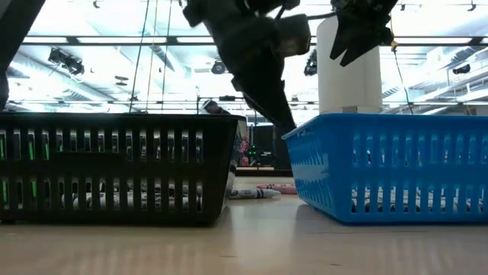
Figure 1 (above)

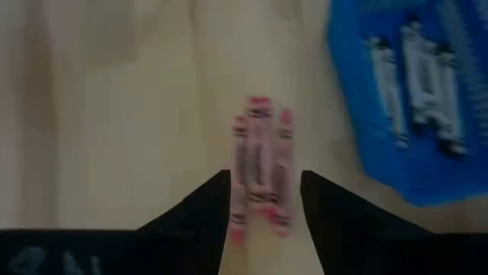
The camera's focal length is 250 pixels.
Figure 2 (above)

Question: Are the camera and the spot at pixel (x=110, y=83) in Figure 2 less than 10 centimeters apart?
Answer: No.

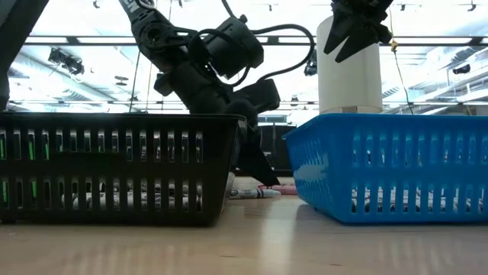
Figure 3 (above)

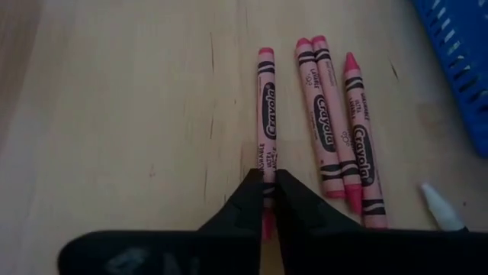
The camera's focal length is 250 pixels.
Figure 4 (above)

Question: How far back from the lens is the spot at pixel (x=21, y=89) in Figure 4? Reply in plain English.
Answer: The distance between the lens and the spot at pixel (x=21, y=89) in Figure 4 is 11.9 centimeters.

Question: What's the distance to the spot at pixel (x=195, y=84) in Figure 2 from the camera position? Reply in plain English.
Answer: Relative to the camera, the spot at pixel (x=195, y=84) in Figure 2 sits at a depth of 19.3 centimeters.

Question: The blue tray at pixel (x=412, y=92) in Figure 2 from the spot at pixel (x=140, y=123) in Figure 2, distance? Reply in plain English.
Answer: Measured point to point, the blue tray at pixel (x=412, y=92) in Figure 2 and the spot at pixel (x=140, y=123) in Figure 2 are 20.5 centimeters apart.

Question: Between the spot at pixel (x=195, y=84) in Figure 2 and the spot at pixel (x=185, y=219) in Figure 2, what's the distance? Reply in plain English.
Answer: The spot at pixel (x=195, y=84) in Figure 2 and the spot at pixel (x=185, y=219) in Figure 2 sit about 14.6 centimeters from each other.

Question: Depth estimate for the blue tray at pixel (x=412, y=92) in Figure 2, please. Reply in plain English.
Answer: The blue tray at pixel (x=412, y=92) in Figure 2 appears at a camera distance of 18.1 centimeters.

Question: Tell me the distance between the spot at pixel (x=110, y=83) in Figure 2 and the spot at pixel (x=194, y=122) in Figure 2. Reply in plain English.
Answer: Going straight from the spot at pixel (x=110, y=83) in Figure 2 to the spot at pixel (x=194, y=122) in Figure 2 covers 7.5 centimeters.

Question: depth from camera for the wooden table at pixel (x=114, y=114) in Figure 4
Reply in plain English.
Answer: The photo places the wooden table at pixel (x=114, y=114) in Figure 4 at a depth of 11.6 centimeters.

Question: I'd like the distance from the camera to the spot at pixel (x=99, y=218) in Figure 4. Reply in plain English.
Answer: The spot at pixel (x=99, y=218) in Figure 4 is at a depth of 10.2 centimeters.

